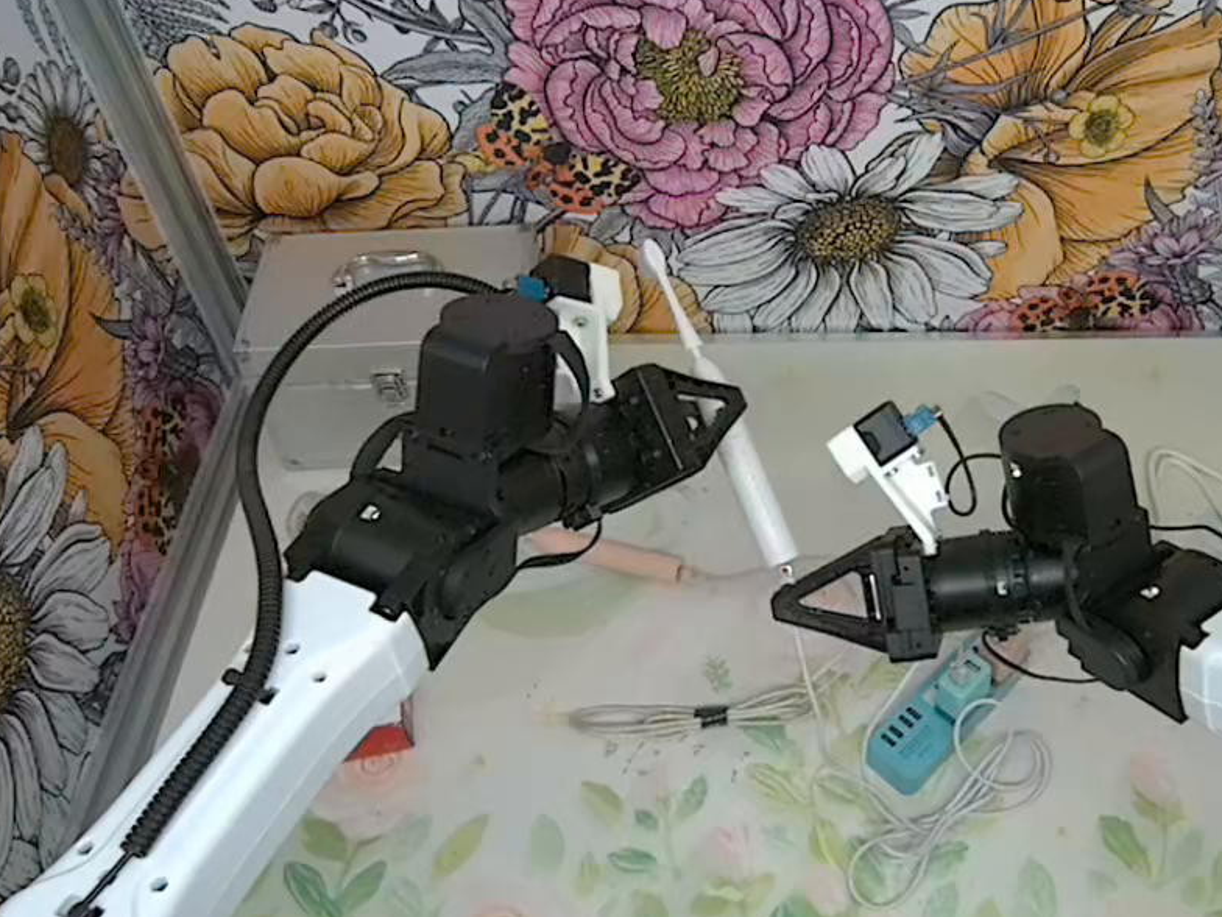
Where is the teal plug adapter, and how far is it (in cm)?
(964, 685), 90.0 cm
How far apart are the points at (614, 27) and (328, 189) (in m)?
0.341
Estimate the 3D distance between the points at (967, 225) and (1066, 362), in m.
0.198
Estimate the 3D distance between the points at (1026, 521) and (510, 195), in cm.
67.7
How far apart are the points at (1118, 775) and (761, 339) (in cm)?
58.3
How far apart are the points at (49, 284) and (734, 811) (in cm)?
68.5
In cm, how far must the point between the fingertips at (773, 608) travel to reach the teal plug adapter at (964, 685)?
22.9
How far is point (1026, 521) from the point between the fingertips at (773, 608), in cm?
17.1
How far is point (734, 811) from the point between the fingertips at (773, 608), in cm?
25.9
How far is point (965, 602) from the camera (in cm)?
68.9
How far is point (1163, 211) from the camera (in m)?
1.157
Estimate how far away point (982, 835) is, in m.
0.906
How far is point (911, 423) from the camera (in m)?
0.706
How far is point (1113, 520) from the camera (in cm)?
64.4
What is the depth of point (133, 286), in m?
1.067
